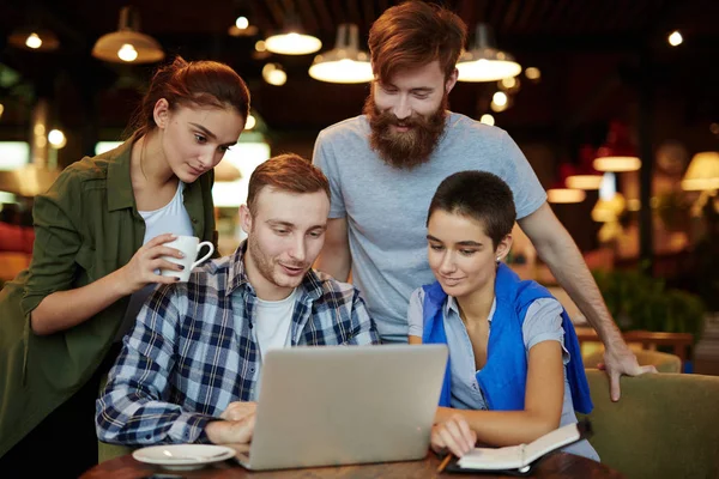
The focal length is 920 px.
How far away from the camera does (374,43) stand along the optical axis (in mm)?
2572

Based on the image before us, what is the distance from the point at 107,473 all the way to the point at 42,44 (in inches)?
219

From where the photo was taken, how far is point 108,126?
1391 cm

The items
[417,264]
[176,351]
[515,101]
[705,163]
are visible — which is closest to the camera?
[176,351]

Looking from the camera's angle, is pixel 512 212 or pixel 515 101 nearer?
pixel 512 212

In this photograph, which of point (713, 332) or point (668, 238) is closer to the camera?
point (713, 332)

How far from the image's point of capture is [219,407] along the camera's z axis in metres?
2.17

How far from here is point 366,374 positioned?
1.63 meters

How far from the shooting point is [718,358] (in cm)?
838

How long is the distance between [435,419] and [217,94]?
1003 millimetres

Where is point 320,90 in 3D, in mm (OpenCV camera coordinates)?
(-567, -2171, 13438)

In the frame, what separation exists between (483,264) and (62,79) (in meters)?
9.06

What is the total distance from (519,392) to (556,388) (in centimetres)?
11

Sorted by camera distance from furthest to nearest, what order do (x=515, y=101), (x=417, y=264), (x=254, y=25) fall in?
1. (x=515, y=101)
2. (x=254, y=25)
3. (x=417, y=264)

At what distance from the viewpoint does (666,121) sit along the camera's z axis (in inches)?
477

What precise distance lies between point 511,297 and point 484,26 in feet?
12.5

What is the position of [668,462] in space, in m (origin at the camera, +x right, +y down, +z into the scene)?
(0.79, 0.57, 2.36)

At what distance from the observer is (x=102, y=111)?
13375 mm

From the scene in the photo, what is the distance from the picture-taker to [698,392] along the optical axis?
7.58 feet

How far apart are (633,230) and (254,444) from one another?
36.7ft

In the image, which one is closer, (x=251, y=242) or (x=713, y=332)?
(x=251, y=242)

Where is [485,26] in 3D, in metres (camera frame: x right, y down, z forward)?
(0.79, -1.32, 5.75)

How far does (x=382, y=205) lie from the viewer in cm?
262
